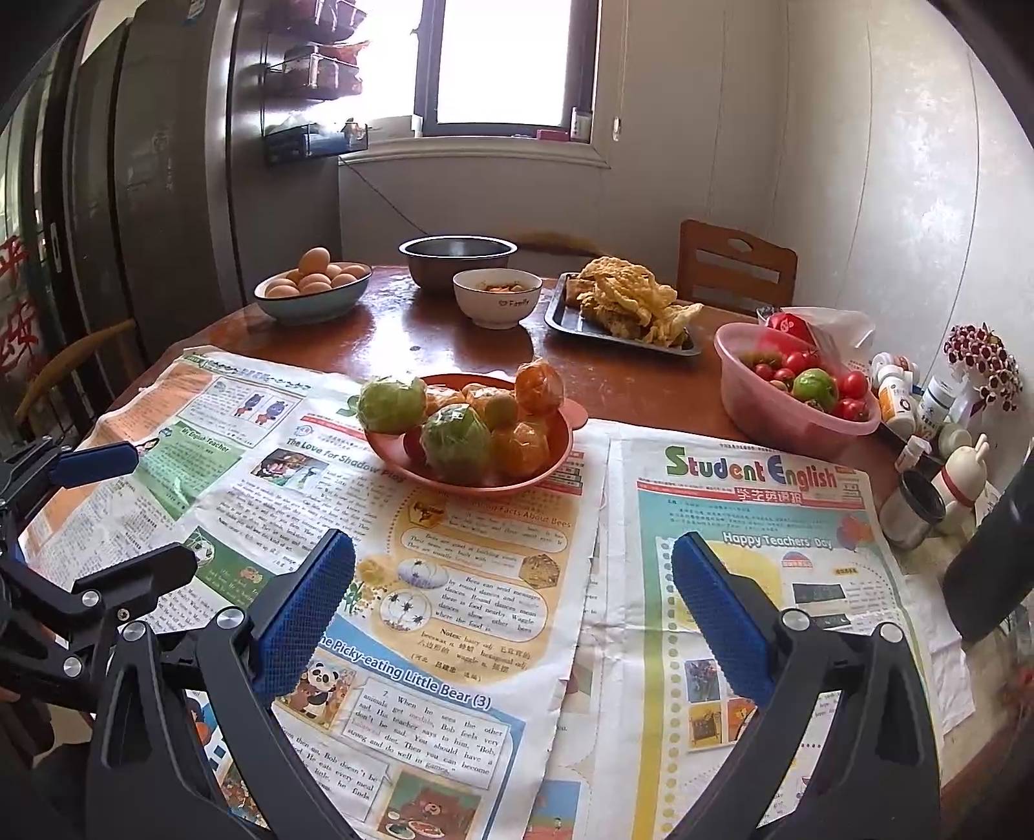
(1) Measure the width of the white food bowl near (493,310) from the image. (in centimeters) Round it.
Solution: Looks like 10cm.
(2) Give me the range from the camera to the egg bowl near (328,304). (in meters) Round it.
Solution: 0.47m, roughly.
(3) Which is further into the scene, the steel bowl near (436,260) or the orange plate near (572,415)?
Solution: The more distant is the steel bowl.
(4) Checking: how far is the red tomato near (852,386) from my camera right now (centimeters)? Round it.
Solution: Maybe 31cm.
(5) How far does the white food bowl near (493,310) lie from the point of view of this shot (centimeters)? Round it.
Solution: The camera is 46cm from the white food bowl near (493,310).
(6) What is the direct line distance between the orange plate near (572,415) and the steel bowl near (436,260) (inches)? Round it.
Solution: They're about 14in apart.
